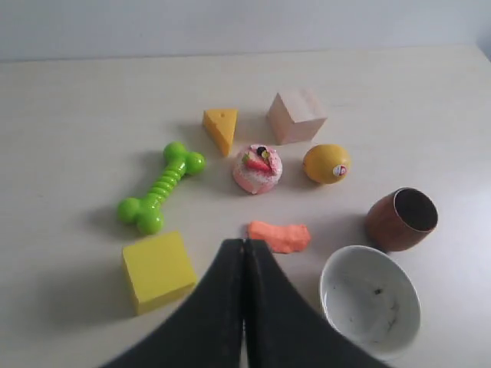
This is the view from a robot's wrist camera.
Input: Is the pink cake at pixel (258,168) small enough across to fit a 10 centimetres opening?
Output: yes
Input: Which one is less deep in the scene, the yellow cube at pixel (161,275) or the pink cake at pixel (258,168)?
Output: the yellow cube
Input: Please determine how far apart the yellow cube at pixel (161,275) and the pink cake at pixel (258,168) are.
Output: 190 millimetres
